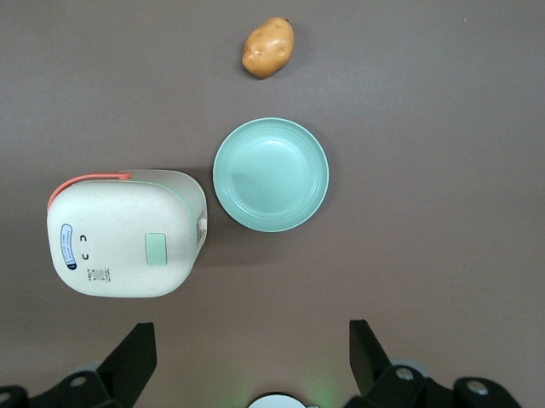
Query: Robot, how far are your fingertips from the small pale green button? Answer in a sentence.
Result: Distance is 30.6 centimeters.
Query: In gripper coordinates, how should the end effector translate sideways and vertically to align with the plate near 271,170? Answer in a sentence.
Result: The gripper should go 0.2 centimeters to the left and 5.8 centimeters up.
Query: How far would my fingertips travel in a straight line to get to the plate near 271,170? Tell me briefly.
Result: Around 44.5 centimeters, I'd say.
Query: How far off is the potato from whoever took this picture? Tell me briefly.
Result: 48.7 centimeters from the camera.
